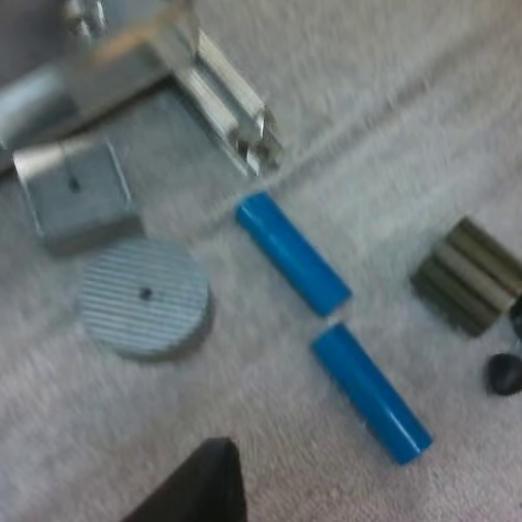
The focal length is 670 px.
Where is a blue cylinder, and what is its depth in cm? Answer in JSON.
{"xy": [337, 348], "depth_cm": 28.3}
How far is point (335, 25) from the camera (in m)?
0.357
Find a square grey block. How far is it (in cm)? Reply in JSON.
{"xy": [76, 189], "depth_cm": 27.7}
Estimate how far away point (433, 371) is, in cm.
30.0
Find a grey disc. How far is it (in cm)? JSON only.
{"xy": [144, 297], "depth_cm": 26.6}
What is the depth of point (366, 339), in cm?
30.1
